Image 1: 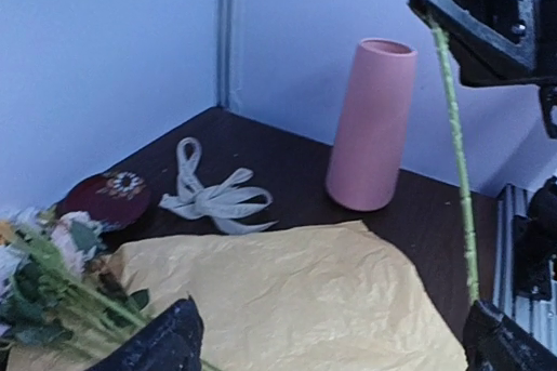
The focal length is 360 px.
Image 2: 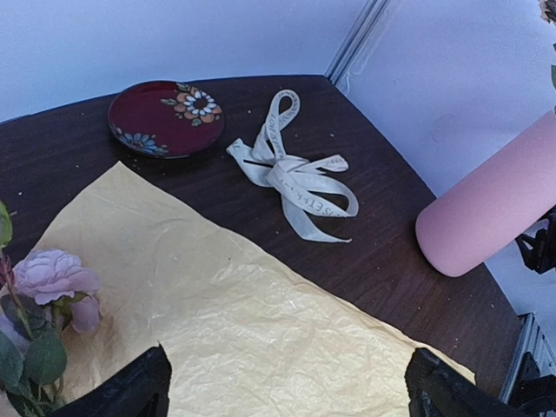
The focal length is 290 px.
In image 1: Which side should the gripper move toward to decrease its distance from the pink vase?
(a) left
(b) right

b

